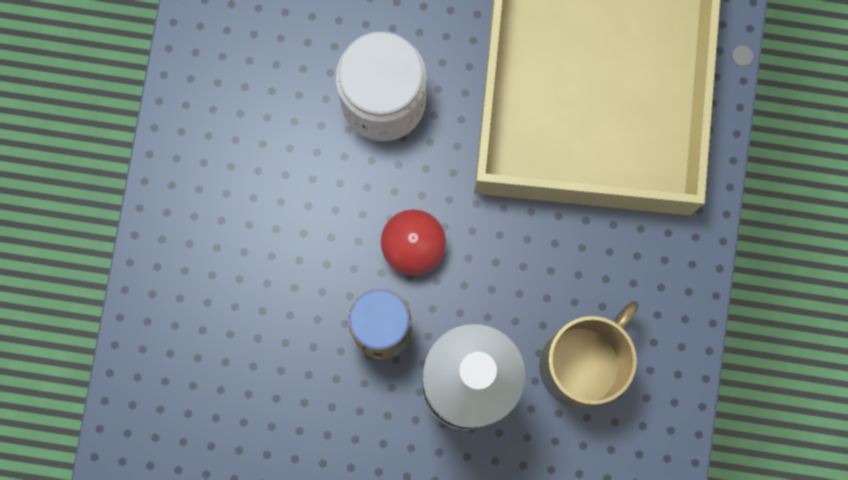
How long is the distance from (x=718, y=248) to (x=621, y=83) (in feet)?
0.653

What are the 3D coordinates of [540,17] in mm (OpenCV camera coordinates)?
(123, -234, 1568)

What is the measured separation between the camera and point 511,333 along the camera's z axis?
60.04 inches

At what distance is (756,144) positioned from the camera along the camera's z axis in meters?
2.495

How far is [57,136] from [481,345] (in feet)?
4.684

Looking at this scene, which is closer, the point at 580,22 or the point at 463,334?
the point at 463,334

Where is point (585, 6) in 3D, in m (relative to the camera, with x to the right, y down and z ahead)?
(0.170, -0.246, 1.570)

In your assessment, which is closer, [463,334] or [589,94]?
[463,334]

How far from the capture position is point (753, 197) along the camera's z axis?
2482 millimetres

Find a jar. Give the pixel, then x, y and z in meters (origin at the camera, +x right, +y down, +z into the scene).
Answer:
(380, 323), at (-0.041, 0.079, 1.401)

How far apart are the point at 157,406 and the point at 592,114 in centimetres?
53.9

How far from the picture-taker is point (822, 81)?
2510mm

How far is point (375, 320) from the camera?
140.2 cm

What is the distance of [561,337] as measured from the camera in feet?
4.989

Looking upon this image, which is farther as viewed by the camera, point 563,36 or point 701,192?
point 563,36

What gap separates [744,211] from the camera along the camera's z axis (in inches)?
97.60

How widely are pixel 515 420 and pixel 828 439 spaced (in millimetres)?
1085

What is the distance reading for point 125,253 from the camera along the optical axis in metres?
1.534
